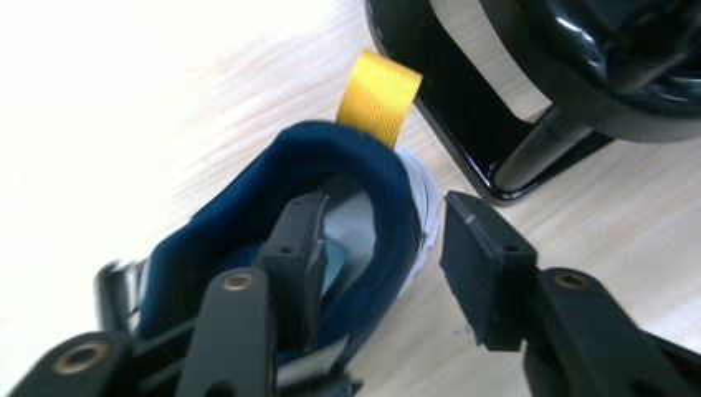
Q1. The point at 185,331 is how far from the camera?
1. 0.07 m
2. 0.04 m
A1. 1.

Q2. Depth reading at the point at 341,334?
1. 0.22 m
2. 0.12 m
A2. 2.

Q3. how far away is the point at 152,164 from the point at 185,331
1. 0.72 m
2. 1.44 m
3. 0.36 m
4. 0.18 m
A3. 4.

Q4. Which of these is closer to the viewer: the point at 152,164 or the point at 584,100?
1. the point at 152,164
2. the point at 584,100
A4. 2.

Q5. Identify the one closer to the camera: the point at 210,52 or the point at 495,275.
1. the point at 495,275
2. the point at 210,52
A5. 1.

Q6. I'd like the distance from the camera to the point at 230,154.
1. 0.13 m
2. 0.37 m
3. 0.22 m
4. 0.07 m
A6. 3.

